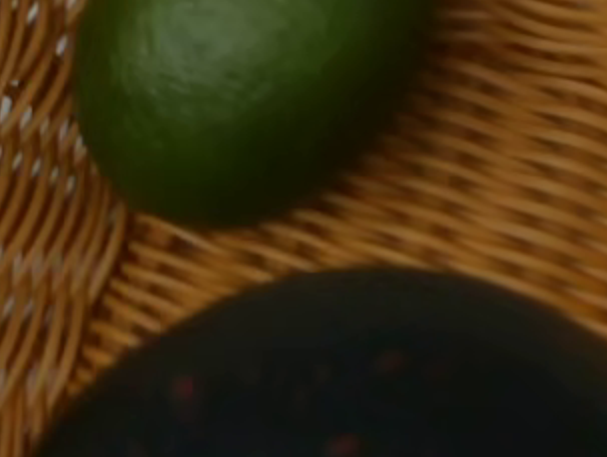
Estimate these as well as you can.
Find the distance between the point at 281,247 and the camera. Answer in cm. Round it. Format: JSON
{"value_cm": 24}
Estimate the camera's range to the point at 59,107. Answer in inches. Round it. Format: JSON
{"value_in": 9}
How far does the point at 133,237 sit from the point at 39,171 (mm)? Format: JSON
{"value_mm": 31}
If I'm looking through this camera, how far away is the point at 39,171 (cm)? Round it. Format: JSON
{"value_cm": 22}
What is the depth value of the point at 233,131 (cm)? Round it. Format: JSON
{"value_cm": 20}
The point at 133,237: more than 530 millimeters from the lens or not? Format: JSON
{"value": false}
